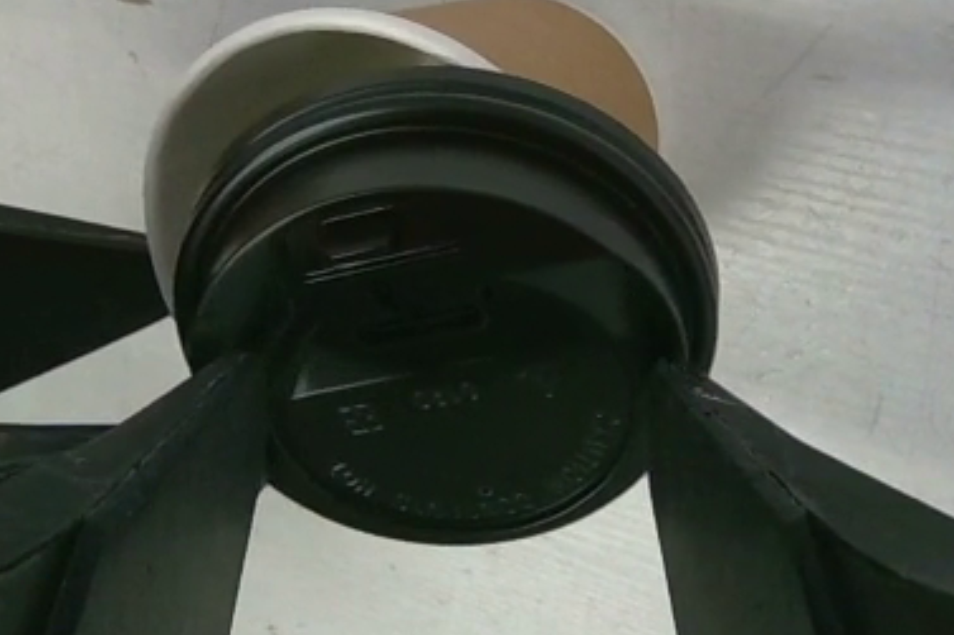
Suppose someone pokes the kraft cup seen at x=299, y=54 so it slides left in the picture; does it go away from the centre or toward the centre of the frame? away from the centre
In a copy of this image mirrored left-to-right, is the kraft cup to the right or left of the black lid? right
